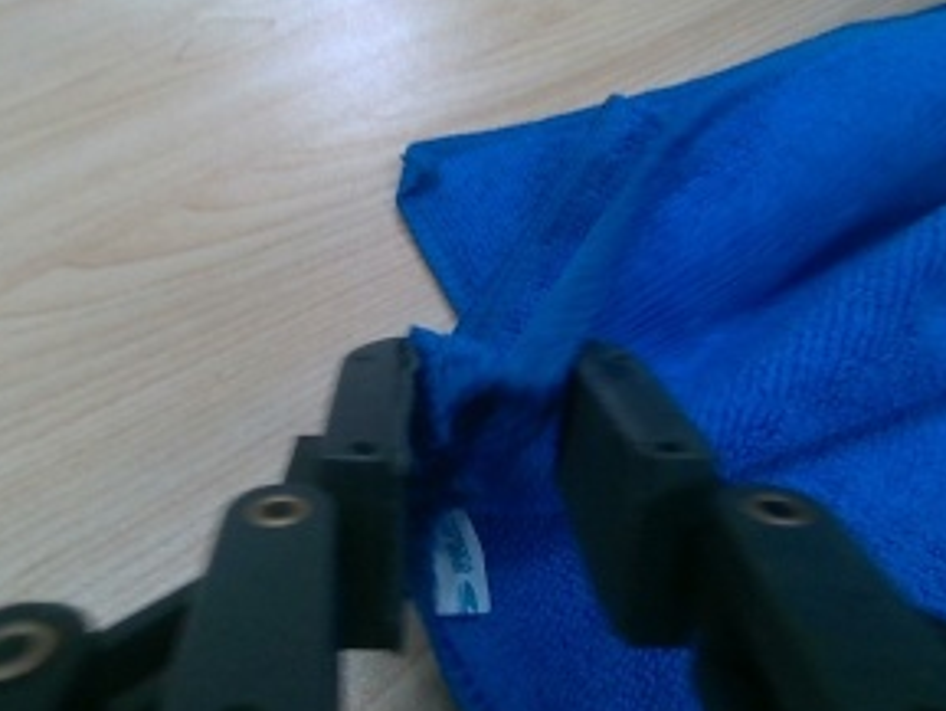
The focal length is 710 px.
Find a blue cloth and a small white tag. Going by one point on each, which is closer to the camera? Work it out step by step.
Blue cloth: at (806, 221), depth ≈ 12.9 cm
Small white tag: at (459, 561), depth ≈ 10.4 cm
Comparison: 10.4 < 12.9
Closer to the camera: small white tag
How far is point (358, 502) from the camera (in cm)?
7.3
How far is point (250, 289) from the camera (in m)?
0.158
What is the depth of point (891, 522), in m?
0.115
